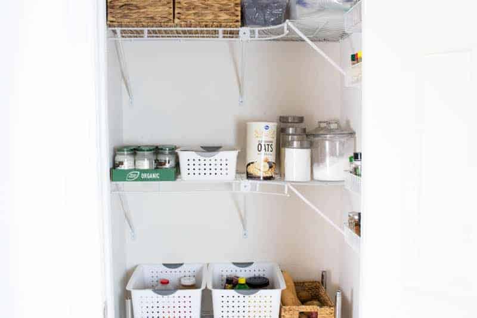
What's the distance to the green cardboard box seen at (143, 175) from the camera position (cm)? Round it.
That's 299 cm.
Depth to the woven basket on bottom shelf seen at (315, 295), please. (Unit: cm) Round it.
Around 323 cm.
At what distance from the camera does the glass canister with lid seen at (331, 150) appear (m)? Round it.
Estimated at 2.98 m.
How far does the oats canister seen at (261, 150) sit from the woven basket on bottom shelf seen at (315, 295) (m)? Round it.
Around 0.70 m.
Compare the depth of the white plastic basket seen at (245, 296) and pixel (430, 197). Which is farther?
The more distant is the white plastic basket seen at (245, 296).
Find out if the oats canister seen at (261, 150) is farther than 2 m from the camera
yes
